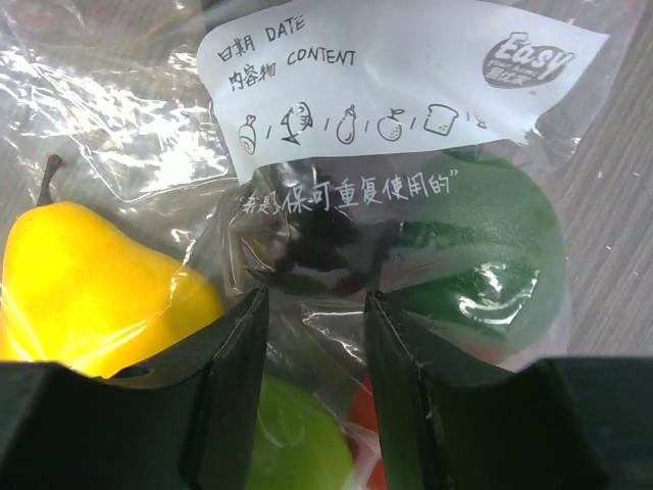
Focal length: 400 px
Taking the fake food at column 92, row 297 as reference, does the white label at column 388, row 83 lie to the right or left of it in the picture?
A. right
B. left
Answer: A
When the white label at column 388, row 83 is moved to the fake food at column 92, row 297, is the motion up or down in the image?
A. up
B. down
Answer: B
